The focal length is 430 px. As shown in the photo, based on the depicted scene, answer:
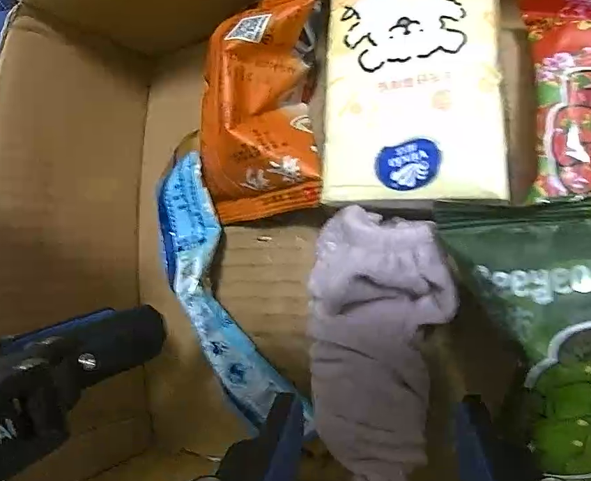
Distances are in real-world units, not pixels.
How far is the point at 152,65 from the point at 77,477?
249 mm

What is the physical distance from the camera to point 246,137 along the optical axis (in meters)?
0.17

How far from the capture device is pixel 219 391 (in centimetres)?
22.1

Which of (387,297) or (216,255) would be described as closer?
(387,297)

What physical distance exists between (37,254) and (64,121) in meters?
0.07

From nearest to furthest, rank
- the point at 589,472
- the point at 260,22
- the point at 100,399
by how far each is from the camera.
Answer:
the point at 589,472
the point at 260,22
the point at 100,399

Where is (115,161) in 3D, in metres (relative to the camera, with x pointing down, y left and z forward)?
(-0.048, 0.108, 0.237)

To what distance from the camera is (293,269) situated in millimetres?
204

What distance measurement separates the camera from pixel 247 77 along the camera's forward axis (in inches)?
6.96

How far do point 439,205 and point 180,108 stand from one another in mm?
176

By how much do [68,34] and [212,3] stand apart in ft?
0.27

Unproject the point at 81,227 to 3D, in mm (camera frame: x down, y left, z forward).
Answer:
(-10, 119, 215)

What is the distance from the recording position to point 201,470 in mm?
210

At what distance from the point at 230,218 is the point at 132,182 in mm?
82

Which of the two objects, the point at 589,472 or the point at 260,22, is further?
the point at 260,22

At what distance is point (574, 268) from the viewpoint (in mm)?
104

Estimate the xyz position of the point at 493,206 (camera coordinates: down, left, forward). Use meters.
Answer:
(-0.011, -0.059, 0.120)

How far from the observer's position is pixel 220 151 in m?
0.18

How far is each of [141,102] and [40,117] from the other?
7.7cm

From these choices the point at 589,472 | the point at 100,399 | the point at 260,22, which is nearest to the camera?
the point at 589,472

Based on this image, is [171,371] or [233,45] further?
[171,371]

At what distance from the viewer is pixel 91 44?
212mm

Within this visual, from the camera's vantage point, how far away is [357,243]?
14.6 centimetres
